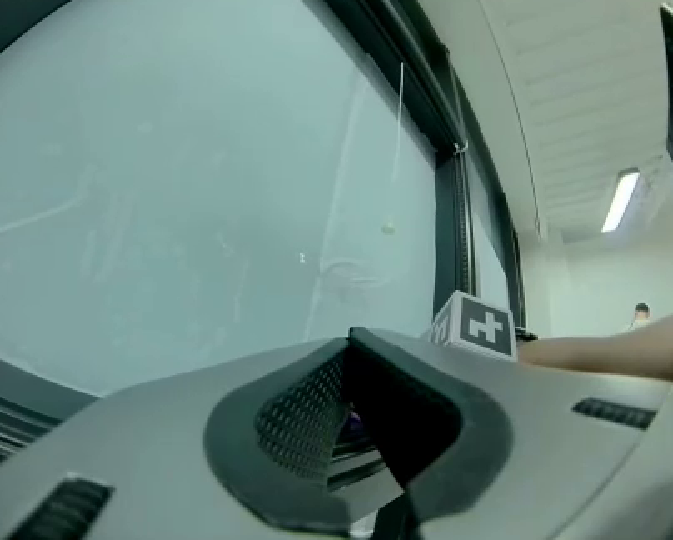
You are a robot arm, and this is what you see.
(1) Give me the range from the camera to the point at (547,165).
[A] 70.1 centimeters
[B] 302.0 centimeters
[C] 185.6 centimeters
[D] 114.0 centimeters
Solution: [C]
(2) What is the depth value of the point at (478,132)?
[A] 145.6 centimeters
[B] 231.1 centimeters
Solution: [A]
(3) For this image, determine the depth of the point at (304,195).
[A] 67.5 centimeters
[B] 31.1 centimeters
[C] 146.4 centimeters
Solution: [B]
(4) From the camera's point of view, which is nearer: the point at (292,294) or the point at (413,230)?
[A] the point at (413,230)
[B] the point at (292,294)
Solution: [B]
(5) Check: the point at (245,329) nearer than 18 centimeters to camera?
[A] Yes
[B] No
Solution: [B]
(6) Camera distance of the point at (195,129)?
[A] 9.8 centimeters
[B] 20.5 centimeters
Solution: [B]
